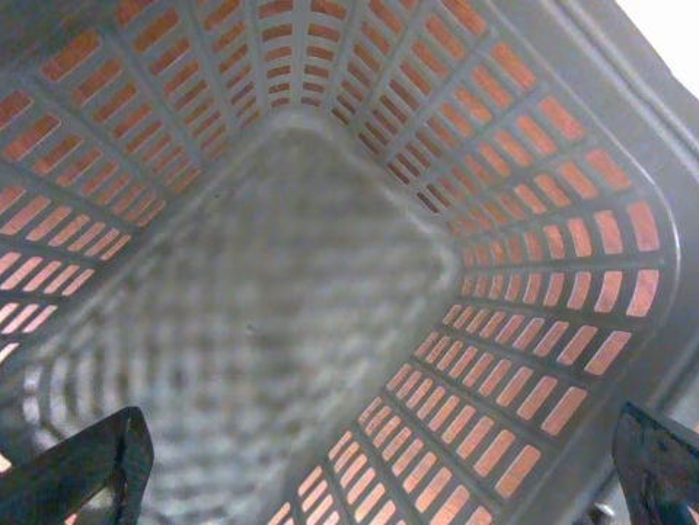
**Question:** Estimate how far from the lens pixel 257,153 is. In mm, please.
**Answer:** ~408 mm

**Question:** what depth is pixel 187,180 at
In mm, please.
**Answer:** ~378 mm

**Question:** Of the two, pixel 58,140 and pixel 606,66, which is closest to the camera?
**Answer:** pixel 606,66

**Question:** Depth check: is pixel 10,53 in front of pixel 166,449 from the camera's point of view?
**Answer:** yes

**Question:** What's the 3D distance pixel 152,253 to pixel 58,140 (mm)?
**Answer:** ~172 mm

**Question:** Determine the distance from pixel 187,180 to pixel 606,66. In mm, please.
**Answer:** ~301 mm

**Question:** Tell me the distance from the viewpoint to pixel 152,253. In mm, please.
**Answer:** ~393 mm

